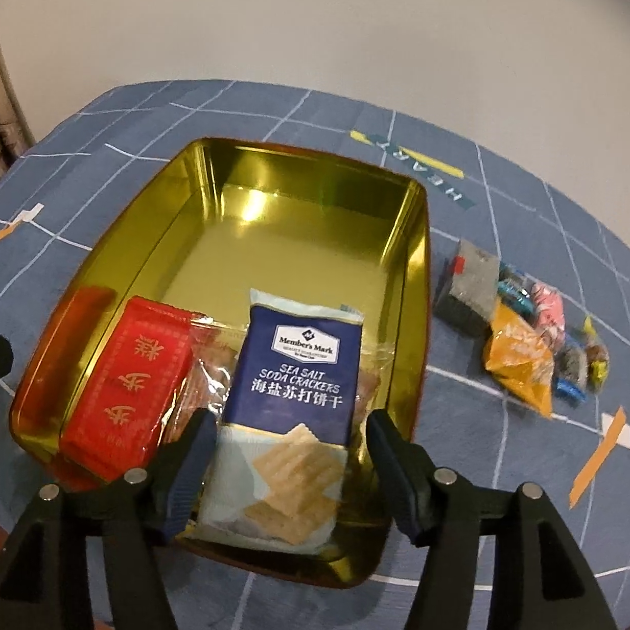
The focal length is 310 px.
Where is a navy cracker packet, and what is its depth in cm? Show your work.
Location: (296, 370)
Edges: (239, 356), (356, 379)
Apparent size = sqrt((356 - 239)^2 + (379 - 356)^2) = 119 px
Real size ≈ 5.2 cm
Depth = focal length * real size / apparent size = 310 * 5.2 / 119 = 13.5 cm
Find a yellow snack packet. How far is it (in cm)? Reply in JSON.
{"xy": [518, 358], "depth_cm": 15.6}
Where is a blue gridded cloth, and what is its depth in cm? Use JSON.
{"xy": [92, 164], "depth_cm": 25.0}
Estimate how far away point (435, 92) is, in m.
0.30
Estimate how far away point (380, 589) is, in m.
0.12
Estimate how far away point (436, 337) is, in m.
0.18
